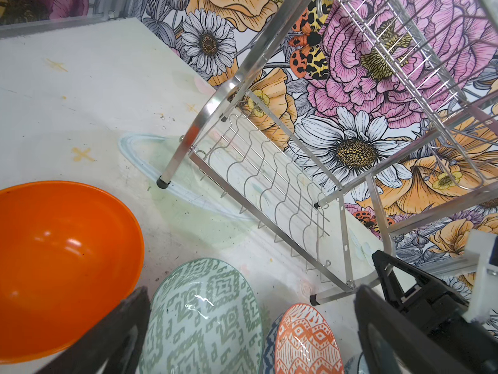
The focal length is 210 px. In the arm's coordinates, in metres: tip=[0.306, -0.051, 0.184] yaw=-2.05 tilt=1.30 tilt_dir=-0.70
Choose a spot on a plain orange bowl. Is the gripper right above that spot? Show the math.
Plain orange bowl: at (54, 248)
Going straight down, the gripper lands at: (132, 348)
Error right in the image ≈ -0.091 m
Error up in the image ≈ 0.061 m
Image right, in the arm's axes = (cos(yaw), sin(yaw)) = (cos(-2.05), sin(-2.05)) = (-0.461, -0.887)
Image up, in the arm's axes = (-sin(yaw), cos(yaw)) = (0.887, -0.461)
Move = error right * image right + error up * image up = -0.091 * (-0.461, -0.887) + 0.061 * (0.887, -0.461) = (0.096, 0.053) m
New position = tip + move = (0.306, -0.051) + (0.096, 0.053) = (0.402, 0.002) m
Distance to move = sqrt(0.096^2 + 0.053^2) = 0.110 m
Lined up (within 0.02 m)? 0.110 >= 0.02, so no
